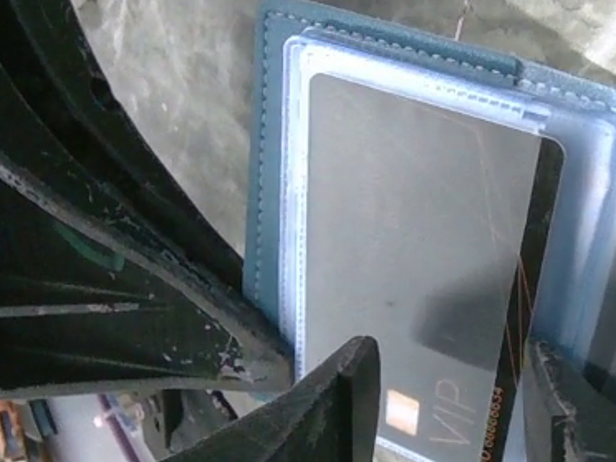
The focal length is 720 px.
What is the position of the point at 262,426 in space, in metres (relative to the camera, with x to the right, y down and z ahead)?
(-0.006, 0.027, 0.102)

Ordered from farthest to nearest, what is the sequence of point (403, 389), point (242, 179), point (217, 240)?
point (242, 179) → point (217, 240) → point (403, 389)

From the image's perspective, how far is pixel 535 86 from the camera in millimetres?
120

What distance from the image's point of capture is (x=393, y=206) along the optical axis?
14.5 cm

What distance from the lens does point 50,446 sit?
821mm

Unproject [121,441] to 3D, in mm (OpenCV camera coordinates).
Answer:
(-124, 145, 527)

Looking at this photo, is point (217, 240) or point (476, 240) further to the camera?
point (217, 240)

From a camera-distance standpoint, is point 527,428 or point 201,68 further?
point 201,68

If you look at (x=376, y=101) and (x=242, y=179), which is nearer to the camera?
(x=376, y=101)

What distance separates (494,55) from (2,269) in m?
0.122

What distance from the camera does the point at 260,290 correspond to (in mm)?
179

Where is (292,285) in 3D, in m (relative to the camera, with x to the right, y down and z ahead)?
(-0.003, 0.013, 0.172)

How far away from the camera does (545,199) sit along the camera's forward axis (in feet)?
0.402

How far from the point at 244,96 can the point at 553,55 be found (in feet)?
0.435

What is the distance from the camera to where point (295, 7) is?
14.8 cm

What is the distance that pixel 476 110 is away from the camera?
0.125 metres

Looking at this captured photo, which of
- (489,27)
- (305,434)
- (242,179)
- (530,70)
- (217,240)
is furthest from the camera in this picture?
(242,179)

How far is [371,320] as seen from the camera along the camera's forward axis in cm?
16.0

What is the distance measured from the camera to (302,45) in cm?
14.5

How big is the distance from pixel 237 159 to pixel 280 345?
0.324ft

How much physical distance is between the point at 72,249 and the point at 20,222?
0.012 m

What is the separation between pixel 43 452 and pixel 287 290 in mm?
746
